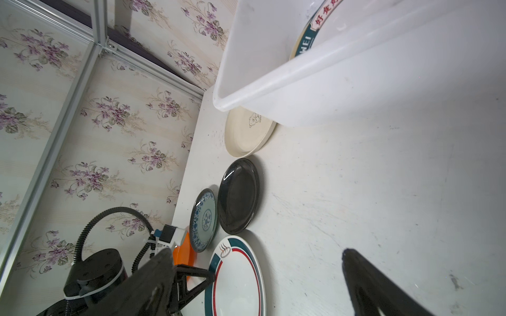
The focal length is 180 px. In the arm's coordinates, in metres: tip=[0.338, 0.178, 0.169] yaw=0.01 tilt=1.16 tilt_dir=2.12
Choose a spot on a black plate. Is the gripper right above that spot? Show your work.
Black plate: at (239, 187)
Where the gripper would land: (368, 250)
Gap right in the image ≈ -0.234 m
Gap up in the image ≈ 0.117 m
Image right, in the arm's axes = (cos(yaw), sin(yaw)) = (cos(0.01), sin(0.01)) = (1.000, 0.010)
Image up, in the arm's axes = (-sin(yaw), cos(yaw)) = (-0.010, 1.000)
Move = gap right · image right + gap up · image up = -0.234 · (1.000, 0.010) + 0.117 · (-0.010, 1.000) = (-0.235, 0.115) m
New position = tip + move = (0.338, 0.178) + (-0.235, 0.115) = (0.103, 0.293) m
Length of the move = √((-0.235)² + 0.115²) = 0.262 m
Lined up (within 0.02 m)? 0.262 ≥ 0.02, so no
